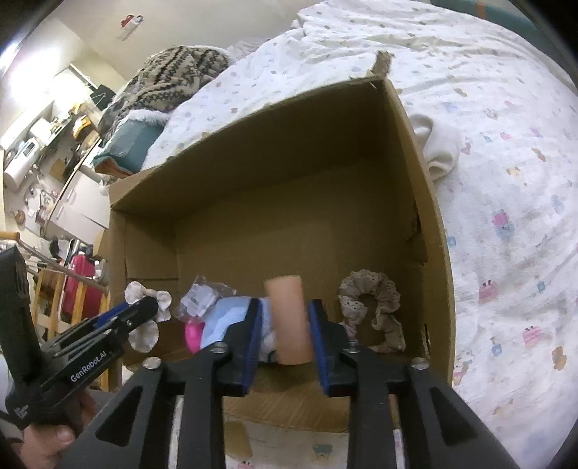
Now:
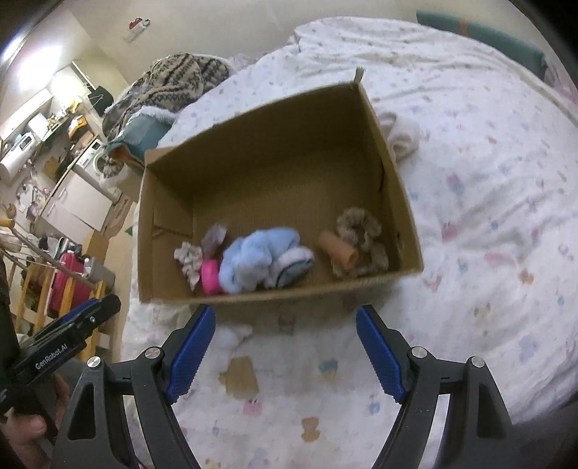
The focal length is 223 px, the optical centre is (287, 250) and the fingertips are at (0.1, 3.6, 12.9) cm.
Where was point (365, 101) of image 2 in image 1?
[394, 103]
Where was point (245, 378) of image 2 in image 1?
[239, 442]
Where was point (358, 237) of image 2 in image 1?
[367, 311]
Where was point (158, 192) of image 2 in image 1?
[130, 235]
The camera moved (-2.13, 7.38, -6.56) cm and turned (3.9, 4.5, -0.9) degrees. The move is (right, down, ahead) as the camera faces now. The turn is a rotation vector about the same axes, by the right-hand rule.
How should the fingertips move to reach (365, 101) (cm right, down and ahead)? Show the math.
Same point in image 1: (394, 103)
Lens distortion: too large to triangulate
Depth by eye: about 15.8 cm
Right of the camera: about 7.0 cm
Down from the camera: about -13.4 cm
Offset = (right, down, depth) - fingertips = (7.0, -13.4, 15.8) - (0.1, 3.6, 12.9) = (6.9, -17.0, 2.9) cm
Is that point where the fingertips would close? no
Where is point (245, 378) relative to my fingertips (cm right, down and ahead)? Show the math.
Same point in image 1: (239, 442)
Lens distortion: too large to triangulate
Depth by eye: about 21.3 cm
Right of the camera: about -4.6 cm
Down from the camera: about 14.2 cm
Offset = (right, down, depth) - fingertips = (-4.6, 14.2, 21.3) - (0.1, 3.6, 12.9) = (-4.7, 10.6, 8.4) cm
Is that point where the fingertips would close? no
